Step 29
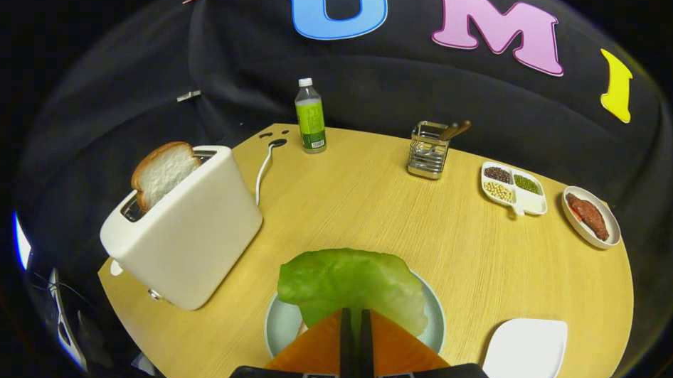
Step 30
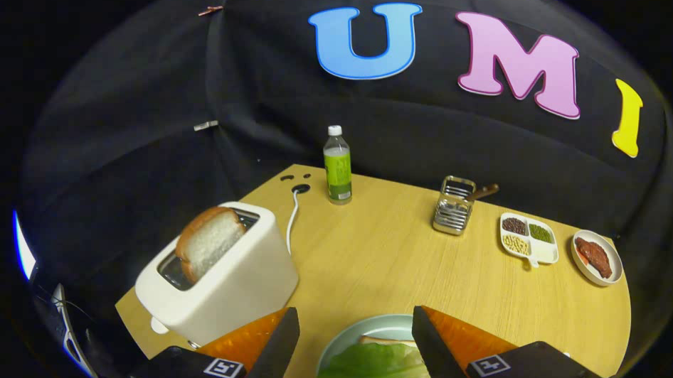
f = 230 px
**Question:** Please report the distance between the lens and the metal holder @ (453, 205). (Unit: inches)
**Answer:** 17.1 inches.

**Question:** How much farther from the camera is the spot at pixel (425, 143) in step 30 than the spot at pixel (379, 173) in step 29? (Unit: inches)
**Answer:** 5.0 inches.

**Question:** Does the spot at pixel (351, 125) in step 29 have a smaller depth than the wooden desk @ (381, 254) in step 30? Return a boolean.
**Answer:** False

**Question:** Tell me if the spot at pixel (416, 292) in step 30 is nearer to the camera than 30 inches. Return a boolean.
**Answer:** True

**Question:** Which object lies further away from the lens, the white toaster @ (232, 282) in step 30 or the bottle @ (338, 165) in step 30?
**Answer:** The bottle.

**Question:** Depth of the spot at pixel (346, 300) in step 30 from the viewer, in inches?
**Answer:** 12.9 inches.

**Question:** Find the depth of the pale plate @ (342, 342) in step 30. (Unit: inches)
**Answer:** 9.5 inches.

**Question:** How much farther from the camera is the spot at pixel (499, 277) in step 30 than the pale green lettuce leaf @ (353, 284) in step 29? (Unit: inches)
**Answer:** 7.1 inches.

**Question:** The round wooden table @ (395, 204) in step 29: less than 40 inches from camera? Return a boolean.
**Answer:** True

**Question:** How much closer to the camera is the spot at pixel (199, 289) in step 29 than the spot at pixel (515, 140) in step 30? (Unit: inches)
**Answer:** 9.3 inches.

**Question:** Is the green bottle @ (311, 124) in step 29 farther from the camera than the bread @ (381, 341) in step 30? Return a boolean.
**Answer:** True

